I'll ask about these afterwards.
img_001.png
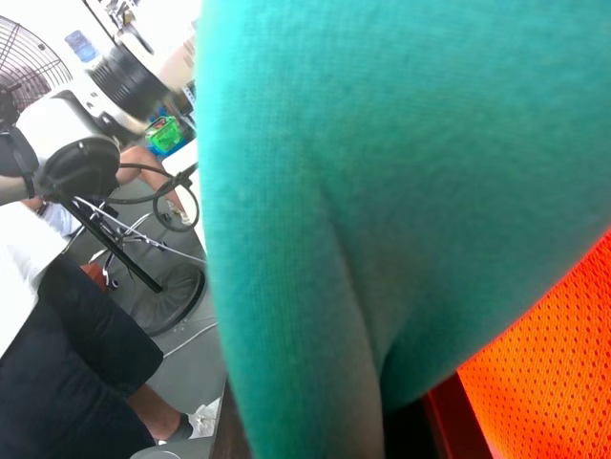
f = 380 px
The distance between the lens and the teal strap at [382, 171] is 54 mm.
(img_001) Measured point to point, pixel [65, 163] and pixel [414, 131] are 304 mm apart.
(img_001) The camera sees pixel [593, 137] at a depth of 53 mm.
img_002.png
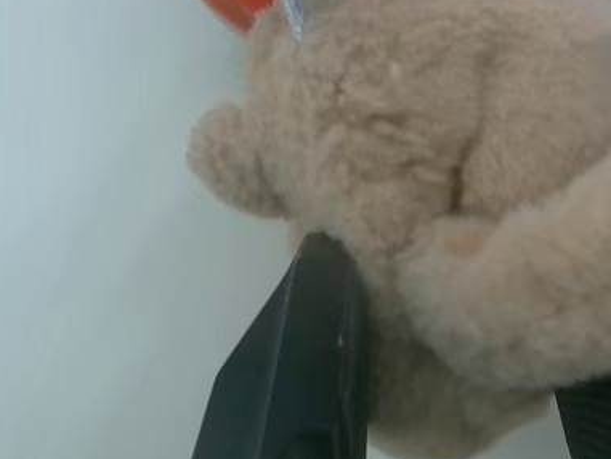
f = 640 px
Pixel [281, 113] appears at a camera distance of 90 mm.
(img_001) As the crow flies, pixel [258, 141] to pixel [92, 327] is 779 mm.
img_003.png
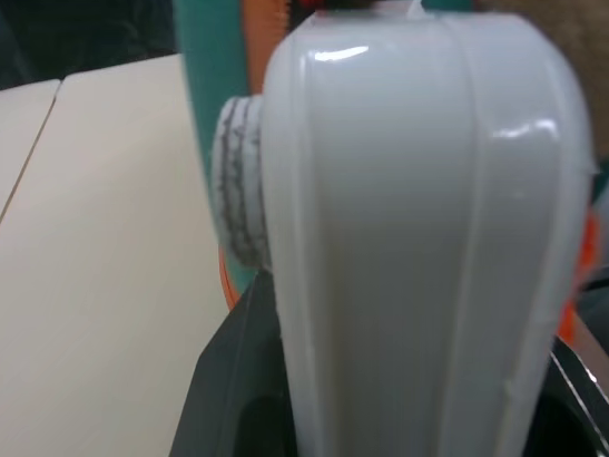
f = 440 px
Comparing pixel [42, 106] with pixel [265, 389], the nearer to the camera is pixel [265, 389].
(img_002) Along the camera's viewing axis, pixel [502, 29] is 77 mm out.
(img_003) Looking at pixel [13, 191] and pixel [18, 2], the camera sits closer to pixel [13, 191].
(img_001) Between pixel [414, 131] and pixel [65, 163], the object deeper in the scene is pixel [65, 163].
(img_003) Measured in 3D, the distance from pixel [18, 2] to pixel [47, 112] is 513 mm.
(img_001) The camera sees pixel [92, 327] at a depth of 701 mm.
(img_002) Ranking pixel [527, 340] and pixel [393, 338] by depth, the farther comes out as pixel [393, 338].
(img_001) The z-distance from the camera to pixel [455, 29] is 51 mm.
